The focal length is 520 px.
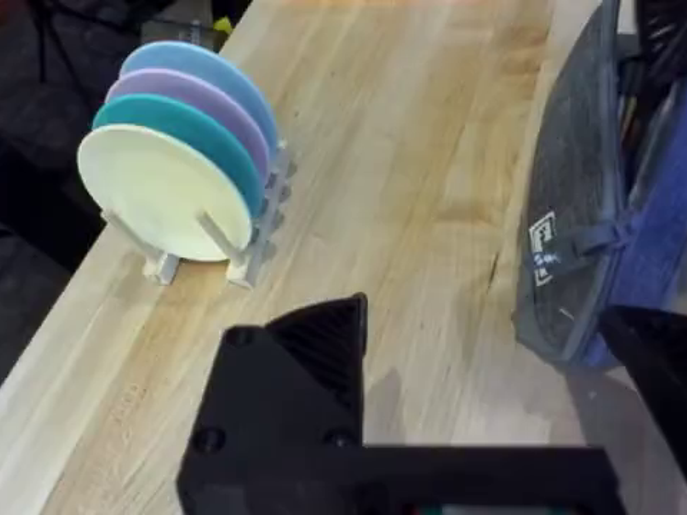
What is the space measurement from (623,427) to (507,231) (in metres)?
0.136

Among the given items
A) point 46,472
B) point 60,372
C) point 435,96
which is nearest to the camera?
point 46,472

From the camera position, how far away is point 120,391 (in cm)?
35.6

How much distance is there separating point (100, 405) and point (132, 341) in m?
0.046

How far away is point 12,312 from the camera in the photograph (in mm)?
1681

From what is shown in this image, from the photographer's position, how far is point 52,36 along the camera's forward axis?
80.65 inches

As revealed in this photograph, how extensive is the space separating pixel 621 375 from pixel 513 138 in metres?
0.186

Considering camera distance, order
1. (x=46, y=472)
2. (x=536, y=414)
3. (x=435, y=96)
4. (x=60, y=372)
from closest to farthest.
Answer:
(x=536, y=414)
(x=46, y=472)
(x=60, y=372)
(x=435, y=96)

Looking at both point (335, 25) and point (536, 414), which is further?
point (335, 25)

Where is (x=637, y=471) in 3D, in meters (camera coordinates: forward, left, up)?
(0.248, -0.144, -0.105)

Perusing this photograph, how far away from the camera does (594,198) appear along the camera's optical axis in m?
0.229

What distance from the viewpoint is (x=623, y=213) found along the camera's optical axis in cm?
21.8

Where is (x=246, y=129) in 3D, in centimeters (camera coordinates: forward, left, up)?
(33.7, 6.1, 8.2)

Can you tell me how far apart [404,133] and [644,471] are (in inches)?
10.96

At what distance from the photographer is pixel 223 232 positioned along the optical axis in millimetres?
344

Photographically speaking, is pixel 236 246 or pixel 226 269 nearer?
pixel 236 246

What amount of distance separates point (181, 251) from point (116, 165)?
0.257ft

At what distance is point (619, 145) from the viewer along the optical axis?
0.233 metres

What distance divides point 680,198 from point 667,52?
7.2cm

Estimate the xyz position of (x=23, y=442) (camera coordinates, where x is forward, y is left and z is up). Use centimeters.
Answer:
(35.6, 21.2, -12.3)

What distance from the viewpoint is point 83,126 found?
2.119 metres

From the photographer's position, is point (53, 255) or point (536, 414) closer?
point (536, 414)

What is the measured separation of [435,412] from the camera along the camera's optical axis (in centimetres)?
29.0
